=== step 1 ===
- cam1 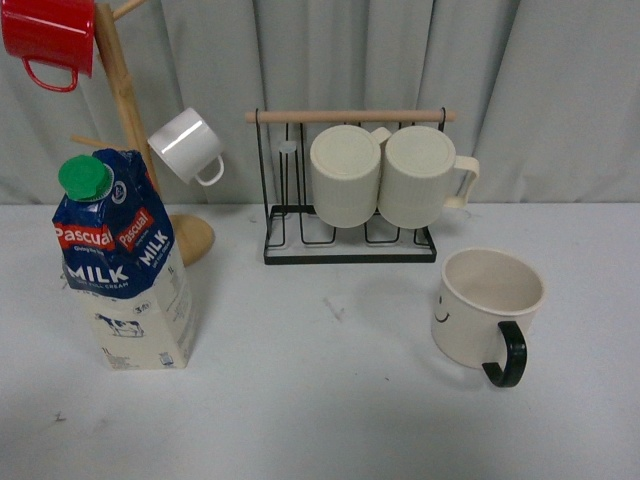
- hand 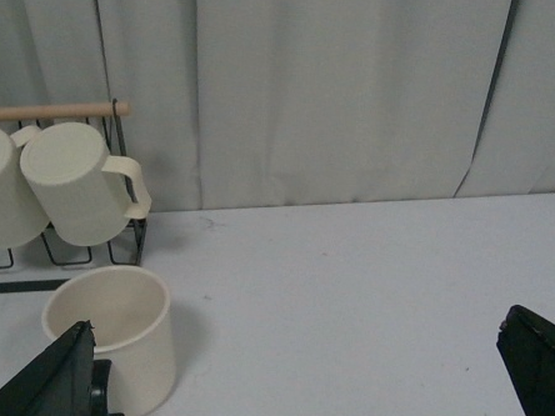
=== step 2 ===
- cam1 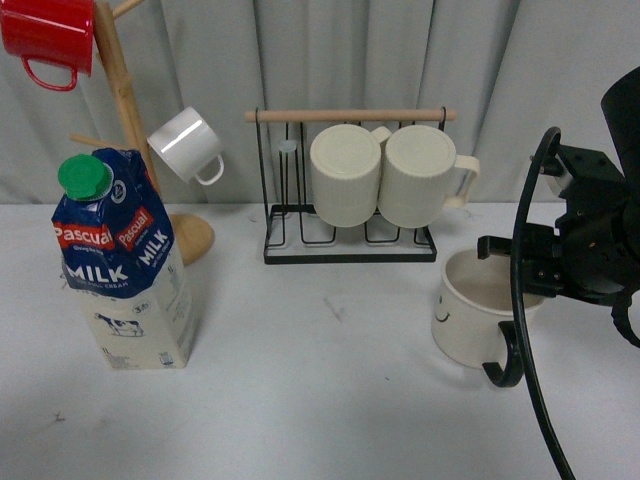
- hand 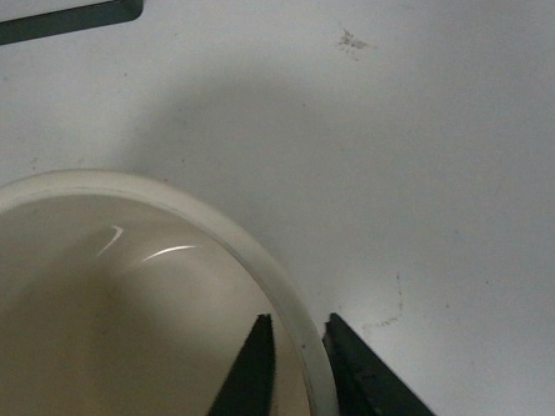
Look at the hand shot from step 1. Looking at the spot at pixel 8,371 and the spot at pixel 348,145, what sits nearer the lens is the spot at pixel 8,371.
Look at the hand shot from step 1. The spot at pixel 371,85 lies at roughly 56.7 centimeters from the camera.
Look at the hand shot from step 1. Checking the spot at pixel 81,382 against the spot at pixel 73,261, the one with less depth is the spot at pixel 81,382.
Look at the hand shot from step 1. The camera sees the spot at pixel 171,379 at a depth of 39.7 centimeters.
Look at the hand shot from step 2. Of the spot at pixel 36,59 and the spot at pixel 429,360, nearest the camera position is the spot at pixel 429,360.
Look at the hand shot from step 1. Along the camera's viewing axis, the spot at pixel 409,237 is 61.2 centimeters out.
